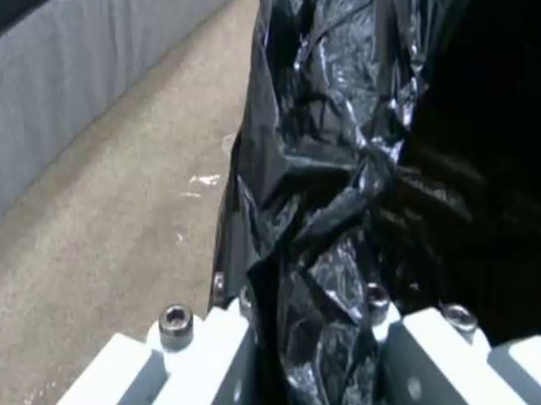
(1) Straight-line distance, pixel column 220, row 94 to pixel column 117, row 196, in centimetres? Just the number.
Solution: 23.4
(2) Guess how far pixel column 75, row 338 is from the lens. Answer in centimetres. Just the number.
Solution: 43.4
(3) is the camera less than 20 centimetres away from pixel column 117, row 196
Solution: nope
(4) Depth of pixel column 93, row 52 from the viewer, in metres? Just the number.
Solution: 0.507
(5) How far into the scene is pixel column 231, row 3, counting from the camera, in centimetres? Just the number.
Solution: 82.3
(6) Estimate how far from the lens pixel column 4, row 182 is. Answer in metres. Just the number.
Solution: 0.435
